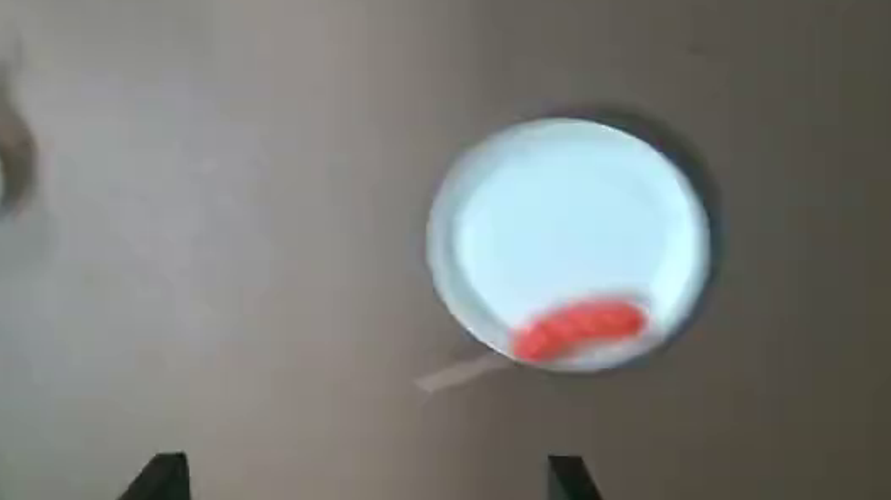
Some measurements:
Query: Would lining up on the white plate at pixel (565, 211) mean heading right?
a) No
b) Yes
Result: b) Yes
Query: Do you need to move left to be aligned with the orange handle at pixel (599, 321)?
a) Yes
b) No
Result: b) No
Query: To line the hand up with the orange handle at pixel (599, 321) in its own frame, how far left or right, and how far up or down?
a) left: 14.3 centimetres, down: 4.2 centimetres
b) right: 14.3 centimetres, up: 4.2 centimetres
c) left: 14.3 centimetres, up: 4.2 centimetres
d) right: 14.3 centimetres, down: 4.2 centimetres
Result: d) right: 14.3 centimetres, down: 4.2 centimetres
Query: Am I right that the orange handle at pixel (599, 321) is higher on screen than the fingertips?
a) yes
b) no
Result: a) yes
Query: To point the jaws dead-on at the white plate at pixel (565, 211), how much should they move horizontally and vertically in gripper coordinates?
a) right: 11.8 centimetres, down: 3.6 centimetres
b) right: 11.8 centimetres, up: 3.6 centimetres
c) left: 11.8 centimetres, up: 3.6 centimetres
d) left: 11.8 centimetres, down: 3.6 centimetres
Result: b) right: 11.8 centimetres, up: 3.6 centimetres
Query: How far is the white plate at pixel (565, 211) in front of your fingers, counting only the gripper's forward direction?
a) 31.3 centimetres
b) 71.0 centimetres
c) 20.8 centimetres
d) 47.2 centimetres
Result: a) 31.3 centimetres
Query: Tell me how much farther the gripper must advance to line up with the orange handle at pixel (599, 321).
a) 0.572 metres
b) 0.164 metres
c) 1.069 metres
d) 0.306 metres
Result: d) 0.306 metres
